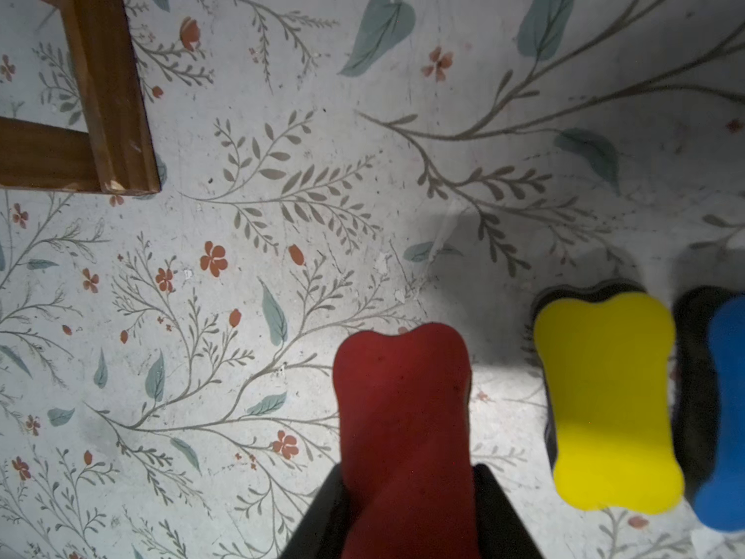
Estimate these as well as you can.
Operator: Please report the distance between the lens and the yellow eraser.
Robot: 11 cm
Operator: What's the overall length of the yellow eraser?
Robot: 7 cm
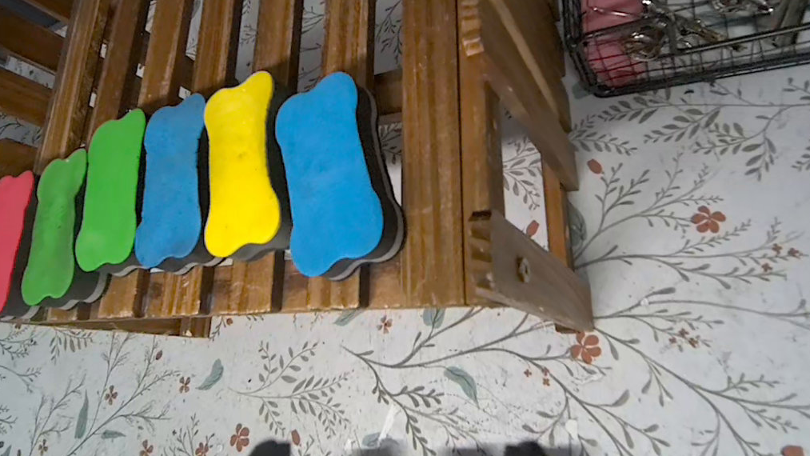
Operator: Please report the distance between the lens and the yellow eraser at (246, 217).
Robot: 21 cm
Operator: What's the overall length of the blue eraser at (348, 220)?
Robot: 7 cm
